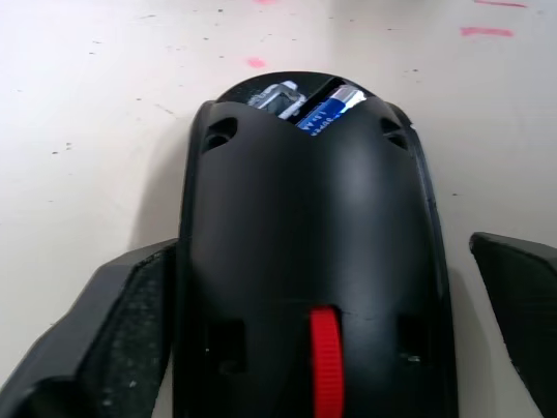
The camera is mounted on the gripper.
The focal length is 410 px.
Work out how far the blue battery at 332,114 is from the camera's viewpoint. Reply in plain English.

Maybe 107mm.

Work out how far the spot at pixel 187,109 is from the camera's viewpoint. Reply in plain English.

Maybe 133mm.

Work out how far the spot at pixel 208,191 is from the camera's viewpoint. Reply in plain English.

Maybe 95mm.

